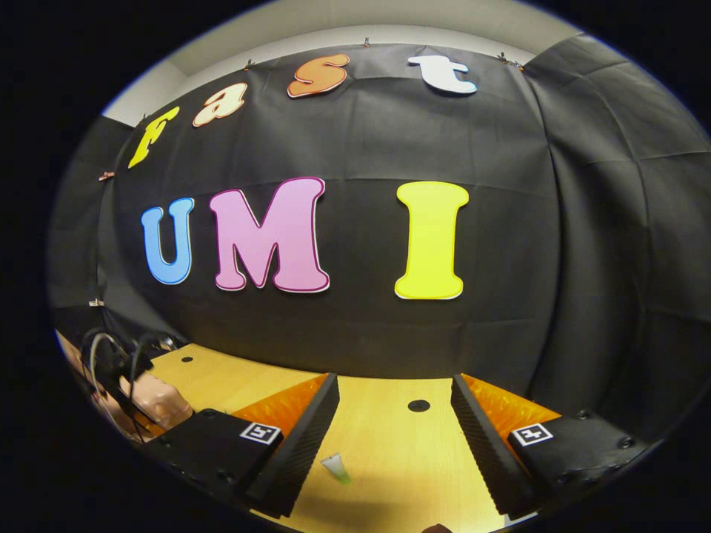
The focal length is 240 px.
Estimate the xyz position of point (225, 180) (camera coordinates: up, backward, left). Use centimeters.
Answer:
(28.1, -57.6, 39.0)

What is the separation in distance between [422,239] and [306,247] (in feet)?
0.898

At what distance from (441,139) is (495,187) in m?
0.198

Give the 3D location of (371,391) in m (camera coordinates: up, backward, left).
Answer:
(-0.383, -0.562, -0.030)

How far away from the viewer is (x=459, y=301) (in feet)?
1.755

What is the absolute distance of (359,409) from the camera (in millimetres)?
481

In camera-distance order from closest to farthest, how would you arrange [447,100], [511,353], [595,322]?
[595,322], [447,100], [511,353]

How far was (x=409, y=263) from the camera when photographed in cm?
53.6

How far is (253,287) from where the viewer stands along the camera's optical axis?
0.601 metres

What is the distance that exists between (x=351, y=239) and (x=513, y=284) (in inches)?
17.06

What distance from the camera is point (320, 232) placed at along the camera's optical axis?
55.2cm

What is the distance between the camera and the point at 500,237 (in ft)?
1.643

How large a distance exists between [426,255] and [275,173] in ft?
1.475

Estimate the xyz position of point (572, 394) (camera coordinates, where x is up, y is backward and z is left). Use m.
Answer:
(-0.422, -0.358, -0.598)

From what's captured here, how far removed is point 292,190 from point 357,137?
0.222 metres

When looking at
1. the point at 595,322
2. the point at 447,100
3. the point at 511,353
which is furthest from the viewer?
the point at 511,353

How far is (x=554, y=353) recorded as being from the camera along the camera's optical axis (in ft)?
1.543

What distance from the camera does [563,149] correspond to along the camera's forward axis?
39.4 centimetres

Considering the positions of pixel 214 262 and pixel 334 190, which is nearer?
pixel 334 190

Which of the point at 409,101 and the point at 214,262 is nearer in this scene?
the point at 409,101

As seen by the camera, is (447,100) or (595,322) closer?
(595,322)

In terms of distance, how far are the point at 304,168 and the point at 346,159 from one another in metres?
0.107

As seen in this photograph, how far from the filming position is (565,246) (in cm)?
45.1
